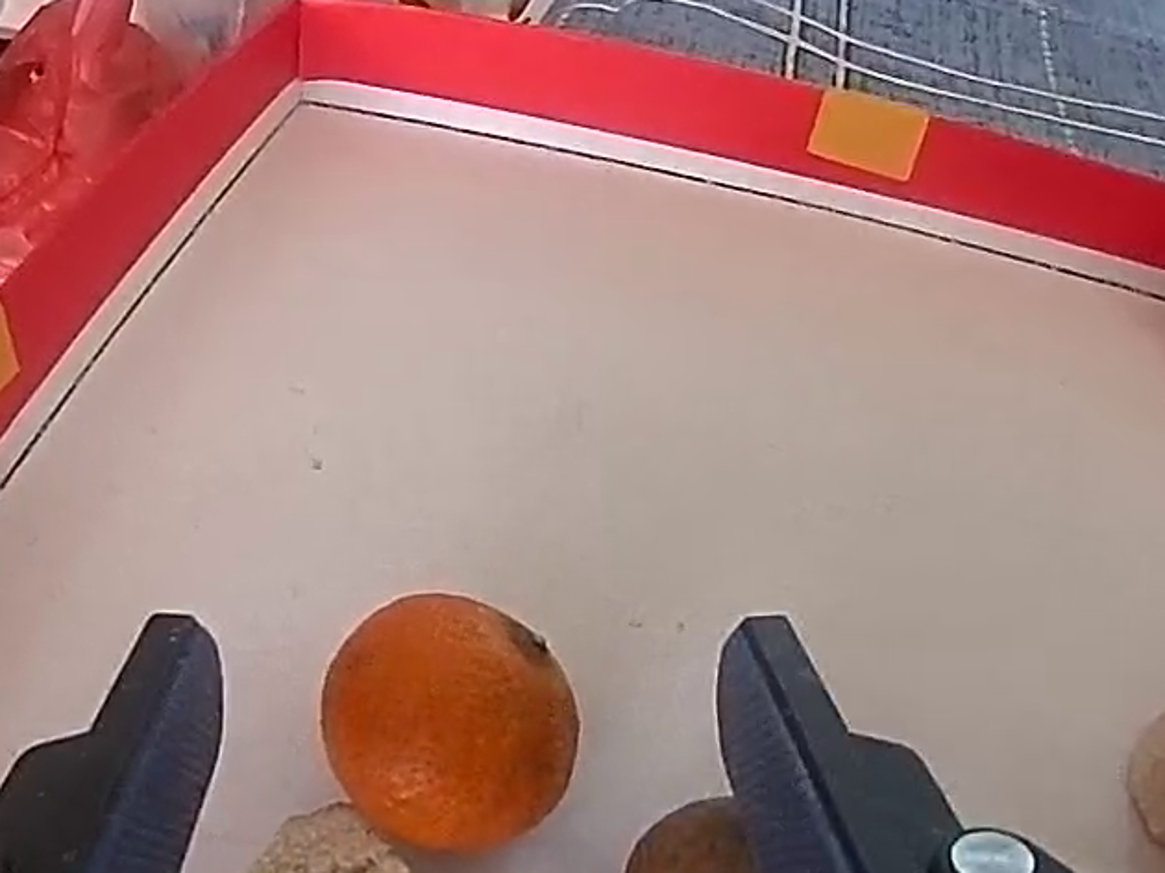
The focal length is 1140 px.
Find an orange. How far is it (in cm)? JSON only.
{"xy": [450, 744], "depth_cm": 11.9}
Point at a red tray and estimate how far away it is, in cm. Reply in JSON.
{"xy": [576, 56], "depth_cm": 25.0}
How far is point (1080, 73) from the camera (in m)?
0.32
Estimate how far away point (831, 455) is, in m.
0.19
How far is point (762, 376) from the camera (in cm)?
20.7
